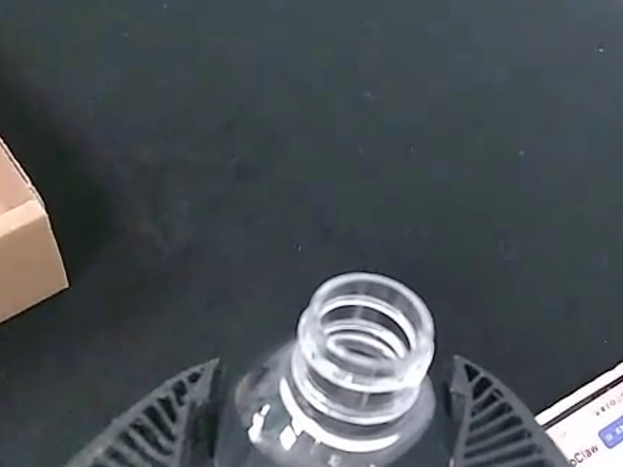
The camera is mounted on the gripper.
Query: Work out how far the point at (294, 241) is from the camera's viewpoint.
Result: 26.5 centimetres
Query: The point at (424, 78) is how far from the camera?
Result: 31.7 centimetres
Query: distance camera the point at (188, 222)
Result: 26.2 centimetres
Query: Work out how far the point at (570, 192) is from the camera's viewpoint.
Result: 29.6 centimetres
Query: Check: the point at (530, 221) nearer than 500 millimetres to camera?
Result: yes
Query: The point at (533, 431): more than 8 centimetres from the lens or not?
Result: yes
